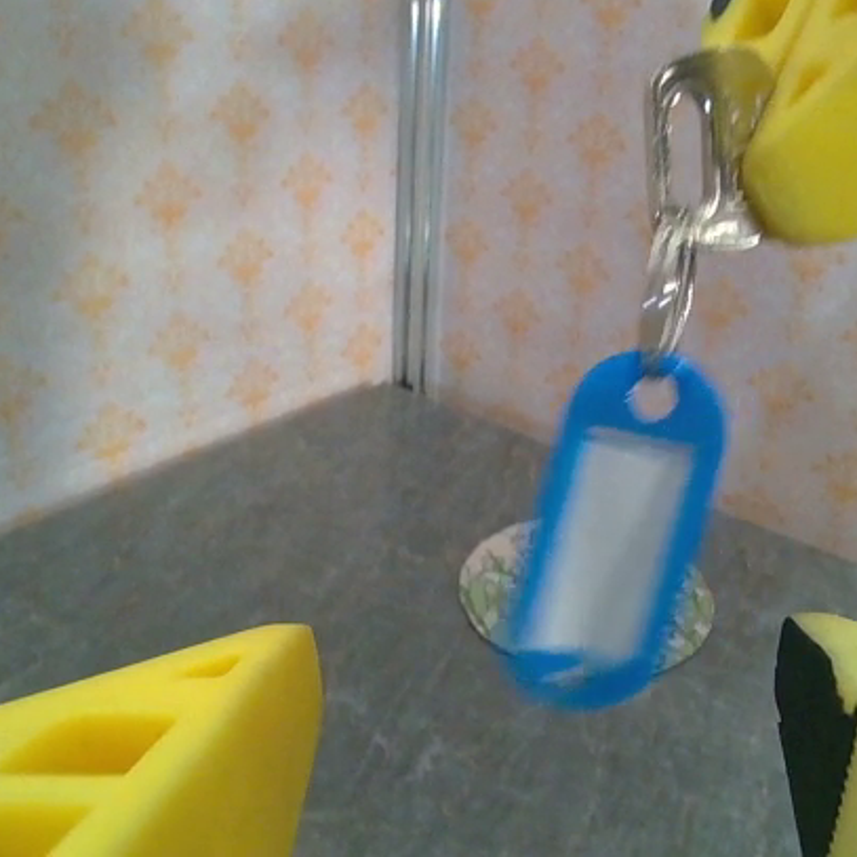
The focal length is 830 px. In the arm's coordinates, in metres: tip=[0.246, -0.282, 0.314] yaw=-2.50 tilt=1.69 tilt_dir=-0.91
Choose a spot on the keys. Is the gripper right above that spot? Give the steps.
Keys: pixel (721, 224)
Going straight down, the gripper lands: below the image
Offset right in the image ~ 0.017 m
Offset up in the image ~ 0.030 m
Image right, in the arm's axes = (cos(yaw), sin(yaw)) = (cos(-2.50), sin(-2.50)) = (-0.801, -0.598)
Image up, in the arm's axes = (-sin(yaw), cos(yaw)) = (0.598, -0.801)
Move = offset right * image right + offset up * image up = 0.017 * (-0.801, -0.598) + 0.030 * (0.598, -0.801) = (0.004, -0.034) m
Goal = tip + move = (0.246, -0.282) + (0.004, -0.034) = (0.250, -0.316) m
Distance to move = sqrt(0.004**2 + (-0.034)**2) = 0.034 m
Lined up (within 0.02 m)? 0.034 >= 0.02, so no
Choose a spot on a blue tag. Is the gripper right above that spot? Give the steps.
Blue tag: pixel (607, 533)
Going straight down, the gripper lands: below the image
Offset right in the image ~ 0.007 m
Offset up in the image ~ 0.016 m
Image right, in the arm's axes = (cos(yaw), sin(yaw)) = (cos(-2.50), sin(-2.50)) = (-0.801, -0.598)
Image up, in the arm's axes = (-sin(yaw), cos(yaw)) = (0.598, -0.801)
Move = offset right * image right + offset up * image up = 0.007 * (-0.801, -0.598) + 0.016 * (0.598, -0.801) = (0.004, -0.017) m
Goal = tip + move = (0.246, -0.282) + (0.004, -0.017) = (0.250, -0.299) m
Distance to move = sqrt(0.004**2 + (-0.017)**2) = 0.017 m
Lined up (within 0.02 m)? 0.017 < 0.02, so yes
